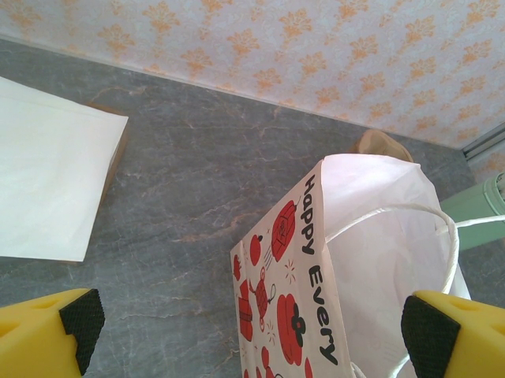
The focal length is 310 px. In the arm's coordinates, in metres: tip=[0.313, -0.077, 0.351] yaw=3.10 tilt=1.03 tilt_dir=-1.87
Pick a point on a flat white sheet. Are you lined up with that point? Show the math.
Flat white sheet: at (47, 181)
Where the gripper would land if lowered vertically: (144, 353)
Gap right in the picture ≈ -0.143 m
Gap up in the picture ≈ 0.174 m
Picture right, in the arm's axes = (cos(yaw), sin(yaw)) = (cos(3.10), sin(3.10)) = (-0.999, 0.042)
Picture up, in the arm's axes = (-sin(yaw), cos(yaw)) = (-0.042, -0.999)
Move = gap right × picture right + gap up × picture up = -0.143 × (-0.999, 0.042) + 0.174 × (-0.042, -0.999) = (0.136, -0.180) m
Goal = tip + move = (0.313, -0.077) + (0.136, -0.180) = (0.449, -0.257) m
Length of the move = √(0.136² + (-0.180)²) = 0.226 m
Lined up (within 0.02 m)? 0.226 ≥ 0.02, so no
